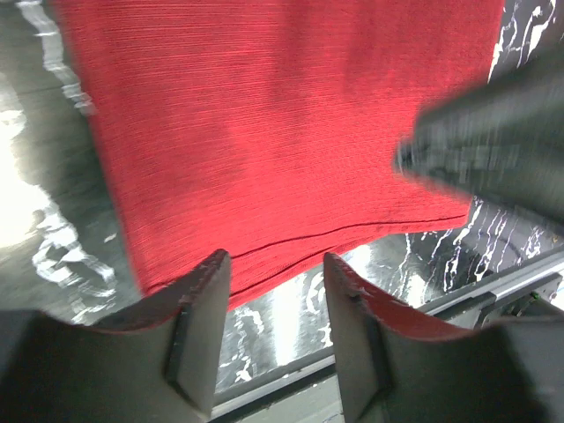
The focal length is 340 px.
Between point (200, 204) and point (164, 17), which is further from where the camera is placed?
point (200, 204)

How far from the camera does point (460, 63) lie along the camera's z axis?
23.7 centimetres

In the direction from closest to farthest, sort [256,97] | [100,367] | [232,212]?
[100,367], [256,97], [232,212]

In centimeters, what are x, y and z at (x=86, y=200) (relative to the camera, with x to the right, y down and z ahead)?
(-9.2, -0.7, 16.0)

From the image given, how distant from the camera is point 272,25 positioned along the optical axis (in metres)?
0.165

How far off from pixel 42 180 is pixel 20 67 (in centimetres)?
4.5

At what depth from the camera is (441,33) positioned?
0.220 meters

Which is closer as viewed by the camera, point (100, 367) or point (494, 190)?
point (100, 367)

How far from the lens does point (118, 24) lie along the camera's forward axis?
135 mm

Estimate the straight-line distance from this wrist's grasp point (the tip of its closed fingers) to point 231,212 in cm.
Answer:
5.9

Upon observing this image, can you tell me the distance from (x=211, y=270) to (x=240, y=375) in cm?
18.1

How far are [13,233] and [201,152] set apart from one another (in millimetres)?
91

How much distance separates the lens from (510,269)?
0.438 meters

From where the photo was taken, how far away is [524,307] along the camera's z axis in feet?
1.564

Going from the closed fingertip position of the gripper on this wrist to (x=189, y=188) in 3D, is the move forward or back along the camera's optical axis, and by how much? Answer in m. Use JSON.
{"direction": "forward", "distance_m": 0.030}

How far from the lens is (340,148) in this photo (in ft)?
0.710

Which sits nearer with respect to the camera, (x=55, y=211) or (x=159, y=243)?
(x=55, y=211)

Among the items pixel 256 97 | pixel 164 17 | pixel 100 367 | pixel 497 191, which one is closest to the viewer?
pixel 100 367

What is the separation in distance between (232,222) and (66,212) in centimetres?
8.3

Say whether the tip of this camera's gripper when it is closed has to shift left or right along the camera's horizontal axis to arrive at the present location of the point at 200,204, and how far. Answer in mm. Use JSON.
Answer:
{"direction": "left", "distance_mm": 43}

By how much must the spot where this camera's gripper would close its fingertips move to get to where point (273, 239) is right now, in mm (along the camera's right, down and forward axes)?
(-4, -4, 69)

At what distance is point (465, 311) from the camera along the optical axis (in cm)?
42.0

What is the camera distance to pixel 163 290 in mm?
97

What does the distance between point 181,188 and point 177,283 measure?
0.085m

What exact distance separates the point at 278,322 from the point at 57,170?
177 millimetres

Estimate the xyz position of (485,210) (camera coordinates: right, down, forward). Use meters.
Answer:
(0.204, -0.005, 0.345)

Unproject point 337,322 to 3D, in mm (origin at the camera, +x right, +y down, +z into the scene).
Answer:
(19, 38, 121)
